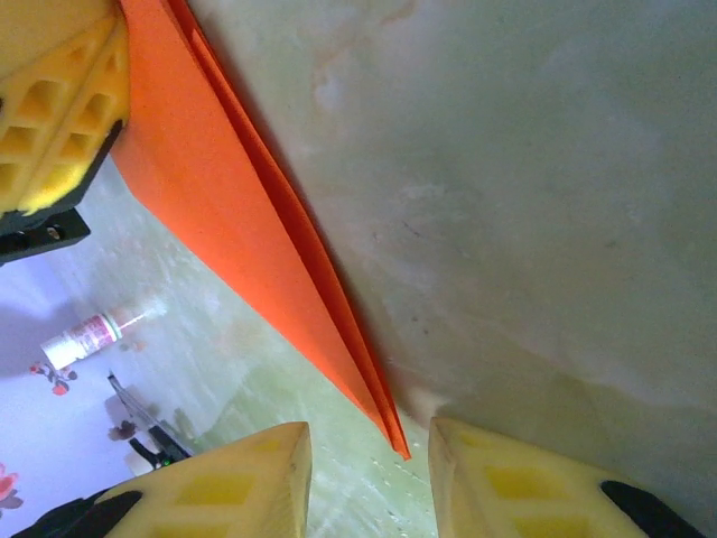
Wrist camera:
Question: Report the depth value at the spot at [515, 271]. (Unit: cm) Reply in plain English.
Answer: It's about 6.2 cm away.

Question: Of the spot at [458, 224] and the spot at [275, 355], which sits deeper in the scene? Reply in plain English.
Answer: The spot at [275, 355].

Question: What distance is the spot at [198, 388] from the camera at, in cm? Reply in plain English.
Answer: Roughly 24.7 cm from the viewpoint.

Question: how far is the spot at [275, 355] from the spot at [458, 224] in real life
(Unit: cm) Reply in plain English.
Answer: About 9.4 cm.

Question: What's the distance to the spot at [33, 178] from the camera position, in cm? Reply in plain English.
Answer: Close to 11.7 cm.

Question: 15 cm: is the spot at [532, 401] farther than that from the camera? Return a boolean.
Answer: false

